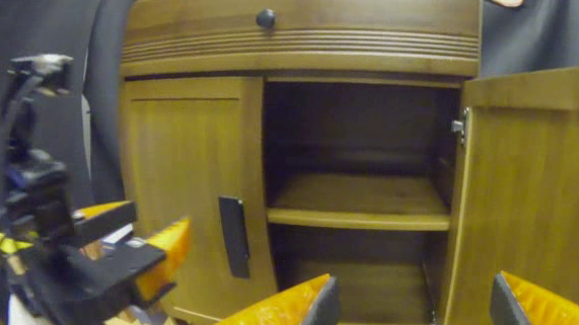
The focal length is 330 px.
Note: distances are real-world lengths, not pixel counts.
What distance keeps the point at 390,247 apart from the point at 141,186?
1.957ft

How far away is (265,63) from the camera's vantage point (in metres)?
0.406

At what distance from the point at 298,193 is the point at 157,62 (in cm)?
34.2

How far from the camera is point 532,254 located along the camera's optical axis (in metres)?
0.198

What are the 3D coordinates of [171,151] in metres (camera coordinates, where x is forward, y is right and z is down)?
(0.488, -0.190, -0.018)

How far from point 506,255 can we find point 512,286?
18.0cm

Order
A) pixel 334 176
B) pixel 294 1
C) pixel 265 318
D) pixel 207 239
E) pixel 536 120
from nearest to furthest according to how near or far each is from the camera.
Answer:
pixel 265 318
pixel 536 120
pixel 294 1
pixel 207 239
pixel 334 176

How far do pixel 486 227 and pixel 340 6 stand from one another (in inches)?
14.02

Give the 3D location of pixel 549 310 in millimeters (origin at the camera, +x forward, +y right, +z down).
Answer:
(79, 89, 67)

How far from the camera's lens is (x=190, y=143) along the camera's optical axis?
0.475 metres

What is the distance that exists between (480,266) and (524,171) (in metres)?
0.160

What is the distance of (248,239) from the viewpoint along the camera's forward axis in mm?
485

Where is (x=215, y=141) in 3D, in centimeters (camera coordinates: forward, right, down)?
(46.2, -11.0, -3.3)

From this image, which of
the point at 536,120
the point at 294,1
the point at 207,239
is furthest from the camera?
the point at 207,239

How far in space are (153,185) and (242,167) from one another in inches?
7.14

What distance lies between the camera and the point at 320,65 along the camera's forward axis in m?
0.387

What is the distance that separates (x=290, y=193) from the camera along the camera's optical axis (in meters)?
0.565

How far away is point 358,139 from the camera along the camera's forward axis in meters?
0.727

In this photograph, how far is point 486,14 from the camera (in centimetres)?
72.5

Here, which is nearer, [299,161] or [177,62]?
[177,62]

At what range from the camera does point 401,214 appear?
444mm

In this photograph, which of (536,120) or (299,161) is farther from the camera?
(299,161)

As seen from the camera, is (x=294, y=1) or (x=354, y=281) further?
(x=354, y=281)
